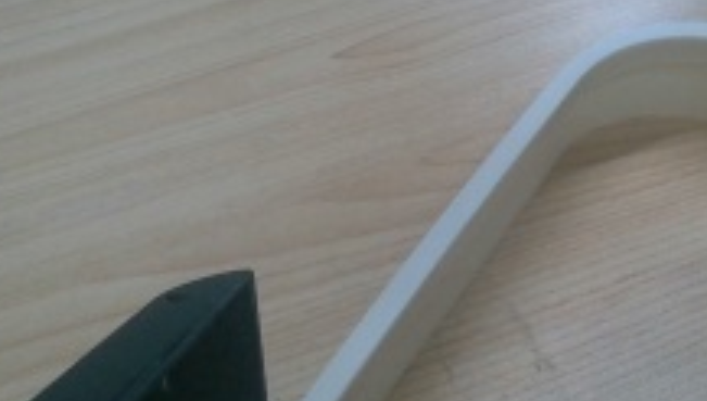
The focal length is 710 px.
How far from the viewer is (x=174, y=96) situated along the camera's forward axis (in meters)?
0.24

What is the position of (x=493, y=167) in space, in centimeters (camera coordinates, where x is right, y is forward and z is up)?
(3.1, 15.5, 0.7)

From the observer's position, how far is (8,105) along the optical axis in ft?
0.80

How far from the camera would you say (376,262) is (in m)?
0.18

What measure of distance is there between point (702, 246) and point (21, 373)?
169mm

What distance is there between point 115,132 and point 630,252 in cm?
15.5

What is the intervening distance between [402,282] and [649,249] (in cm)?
7.3

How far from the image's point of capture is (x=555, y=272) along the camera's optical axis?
0.17m

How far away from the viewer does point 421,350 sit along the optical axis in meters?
0.17

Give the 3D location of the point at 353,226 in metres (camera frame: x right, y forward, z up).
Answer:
(0.001, 0.192, -0.007)

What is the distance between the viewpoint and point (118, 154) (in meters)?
0.22

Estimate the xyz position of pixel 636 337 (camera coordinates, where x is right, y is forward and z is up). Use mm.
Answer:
(67, 157, -32)

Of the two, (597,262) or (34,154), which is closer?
(597,262)

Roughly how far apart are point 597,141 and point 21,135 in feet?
0.56

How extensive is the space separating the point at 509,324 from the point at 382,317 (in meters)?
0.04

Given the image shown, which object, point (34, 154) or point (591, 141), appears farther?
point (34, 154)

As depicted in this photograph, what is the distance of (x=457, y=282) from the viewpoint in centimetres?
16.6

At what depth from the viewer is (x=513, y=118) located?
0.681 feet

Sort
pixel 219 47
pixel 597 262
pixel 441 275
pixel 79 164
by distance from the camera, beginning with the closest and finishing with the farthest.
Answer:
pixel 441 275
pixel 597 262
pixel 79 164
pixel 219 47

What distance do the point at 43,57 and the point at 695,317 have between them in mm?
219

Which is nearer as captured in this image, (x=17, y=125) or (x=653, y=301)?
(x=653, y=301)

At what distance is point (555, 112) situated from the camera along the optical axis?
6.48 inches

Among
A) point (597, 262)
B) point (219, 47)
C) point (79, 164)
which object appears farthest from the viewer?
point (219, 47)
